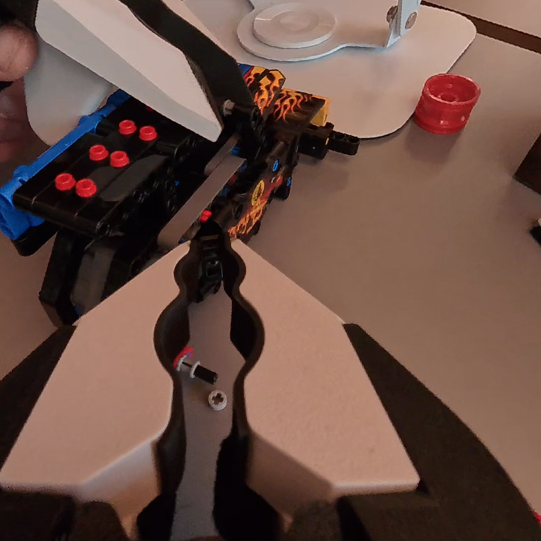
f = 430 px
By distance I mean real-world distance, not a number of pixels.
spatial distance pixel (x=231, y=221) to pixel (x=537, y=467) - 14.1 centimeters
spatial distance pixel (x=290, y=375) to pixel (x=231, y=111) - 11.3 centimeters
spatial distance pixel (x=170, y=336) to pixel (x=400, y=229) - 16.6 centimeters
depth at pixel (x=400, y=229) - 23.2 centimeters
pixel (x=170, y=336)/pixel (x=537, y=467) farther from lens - Pixel (x=537, y=467)
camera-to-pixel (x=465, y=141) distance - 27.3 centimeters
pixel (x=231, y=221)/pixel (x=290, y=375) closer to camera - Pixel (x=290, y=375)
